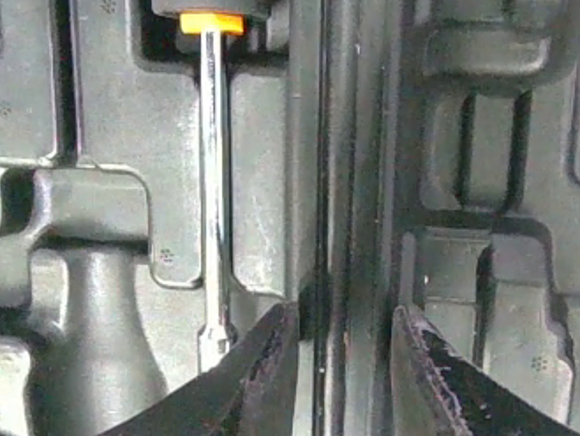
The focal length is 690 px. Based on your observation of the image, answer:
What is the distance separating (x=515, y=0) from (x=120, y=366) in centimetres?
13.1

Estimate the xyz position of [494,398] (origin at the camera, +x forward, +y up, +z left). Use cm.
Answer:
(8.9, -2.4, -2.7)

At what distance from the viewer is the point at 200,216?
0.16 m

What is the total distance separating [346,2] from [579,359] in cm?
9.5

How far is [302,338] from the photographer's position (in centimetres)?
14.7

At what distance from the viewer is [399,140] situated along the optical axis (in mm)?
139

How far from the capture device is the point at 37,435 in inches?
7.40

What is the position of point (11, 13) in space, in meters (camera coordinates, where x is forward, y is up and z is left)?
(0.163, 0.047, 0.063)

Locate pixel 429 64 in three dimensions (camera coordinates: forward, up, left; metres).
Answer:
(0.144, 0.032, -0.029)

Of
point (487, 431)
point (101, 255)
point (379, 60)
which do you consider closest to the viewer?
point (487, 431)

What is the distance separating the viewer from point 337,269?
14.3 cm

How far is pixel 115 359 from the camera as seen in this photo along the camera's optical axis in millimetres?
184

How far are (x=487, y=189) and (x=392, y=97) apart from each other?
3.5 centimetres

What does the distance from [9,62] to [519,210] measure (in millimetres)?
122

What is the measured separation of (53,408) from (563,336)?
0.13m

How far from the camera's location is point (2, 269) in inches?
7.55

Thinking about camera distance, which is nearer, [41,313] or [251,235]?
[251,235]

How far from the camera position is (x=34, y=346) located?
0.601 feet

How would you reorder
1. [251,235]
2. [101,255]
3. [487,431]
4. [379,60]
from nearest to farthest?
[487,431]
[379,60]
[251,235]
[101,255]

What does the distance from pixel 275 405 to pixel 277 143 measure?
70 mm

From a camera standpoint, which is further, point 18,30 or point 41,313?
point 41,313

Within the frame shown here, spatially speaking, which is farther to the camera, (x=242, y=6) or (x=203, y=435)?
(x=242, y=6)

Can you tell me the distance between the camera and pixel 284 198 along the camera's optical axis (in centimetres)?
14.6
